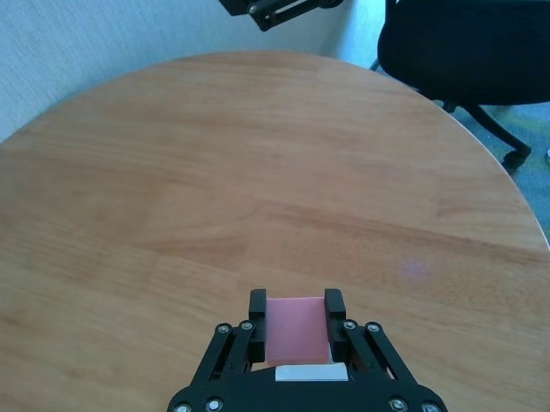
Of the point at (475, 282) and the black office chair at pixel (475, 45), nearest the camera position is the point at (475, 282).
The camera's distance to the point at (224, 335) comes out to 14.2 cm.
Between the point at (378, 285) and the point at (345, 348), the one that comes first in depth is the point at (345, 348).
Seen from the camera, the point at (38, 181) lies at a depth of 37.8 cm.
